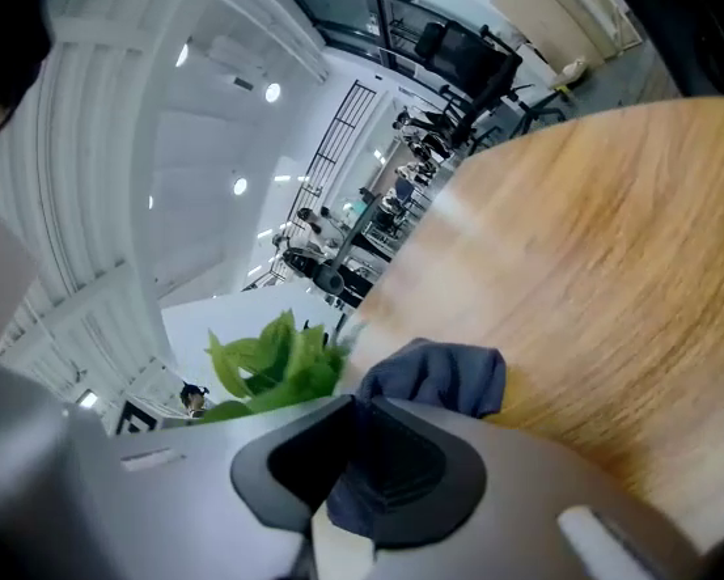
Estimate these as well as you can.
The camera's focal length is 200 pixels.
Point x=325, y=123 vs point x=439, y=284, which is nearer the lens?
Point x=439, y=284

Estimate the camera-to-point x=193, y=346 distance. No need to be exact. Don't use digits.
Two hundred sixty-two centimetres

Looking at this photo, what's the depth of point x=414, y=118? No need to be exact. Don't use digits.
Two hundred five centimetres

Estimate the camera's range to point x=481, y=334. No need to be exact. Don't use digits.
Sixteen centimetres

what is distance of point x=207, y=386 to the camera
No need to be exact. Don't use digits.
Two hundred twenty-four centimetres

